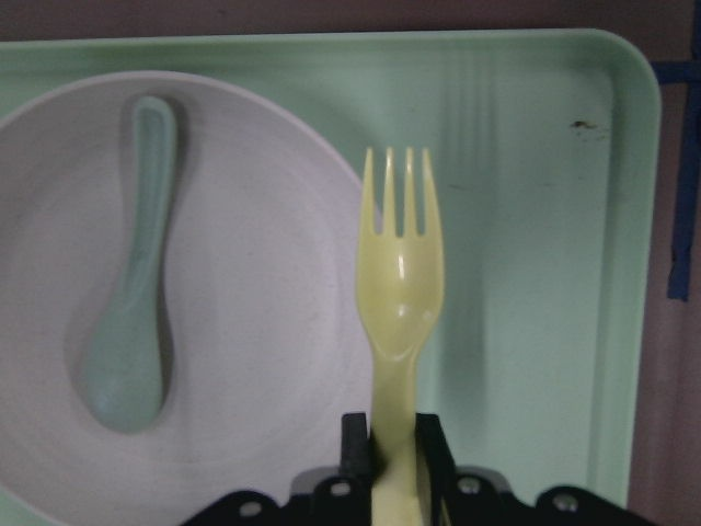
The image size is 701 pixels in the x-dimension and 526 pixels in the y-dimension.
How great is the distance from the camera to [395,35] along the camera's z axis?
0.207 m

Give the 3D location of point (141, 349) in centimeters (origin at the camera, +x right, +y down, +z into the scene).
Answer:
(-8.9, 3.6, 21.6)

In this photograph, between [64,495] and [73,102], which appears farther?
[64,495]

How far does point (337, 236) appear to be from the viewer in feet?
0.707

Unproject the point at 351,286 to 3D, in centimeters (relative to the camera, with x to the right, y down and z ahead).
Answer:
(0.0, 0.9, 21.8)

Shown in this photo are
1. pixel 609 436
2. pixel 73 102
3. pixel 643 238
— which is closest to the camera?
pixel 73 102

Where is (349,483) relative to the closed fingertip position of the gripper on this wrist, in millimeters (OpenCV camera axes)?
(-13, -8, -45)

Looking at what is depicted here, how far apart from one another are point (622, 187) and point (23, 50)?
0.260 m

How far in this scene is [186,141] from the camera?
212 mm

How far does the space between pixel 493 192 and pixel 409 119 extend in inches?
1.93

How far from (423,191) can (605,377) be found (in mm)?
142

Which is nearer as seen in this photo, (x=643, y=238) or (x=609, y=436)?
(x=643, y=238)

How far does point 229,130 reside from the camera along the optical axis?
20.8cm

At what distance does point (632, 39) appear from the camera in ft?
0.720

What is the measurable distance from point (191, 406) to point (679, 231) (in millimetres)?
237

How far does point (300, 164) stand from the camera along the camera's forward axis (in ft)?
0.685

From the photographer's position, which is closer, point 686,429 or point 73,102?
point 73,102

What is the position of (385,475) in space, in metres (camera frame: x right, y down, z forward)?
(0.009, 0.060, 0.145)

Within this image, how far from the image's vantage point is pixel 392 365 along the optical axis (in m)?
0.155

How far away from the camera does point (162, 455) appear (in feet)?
0.772

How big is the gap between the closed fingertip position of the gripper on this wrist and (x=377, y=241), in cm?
6.5

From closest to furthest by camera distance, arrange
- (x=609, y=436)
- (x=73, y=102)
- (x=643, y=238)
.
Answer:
(x=73, y=102), (x=643, y=238), (x=609, y=436)

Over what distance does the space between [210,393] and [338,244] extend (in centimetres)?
9.0

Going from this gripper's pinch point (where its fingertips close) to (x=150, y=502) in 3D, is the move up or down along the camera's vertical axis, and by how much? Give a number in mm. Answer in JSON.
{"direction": "down", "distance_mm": 54}

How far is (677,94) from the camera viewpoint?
0.223 metres

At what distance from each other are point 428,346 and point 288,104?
0.124 m

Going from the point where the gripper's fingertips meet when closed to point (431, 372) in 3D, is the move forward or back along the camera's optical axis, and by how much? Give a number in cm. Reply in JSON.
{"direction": "forward", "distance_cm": 7.7}
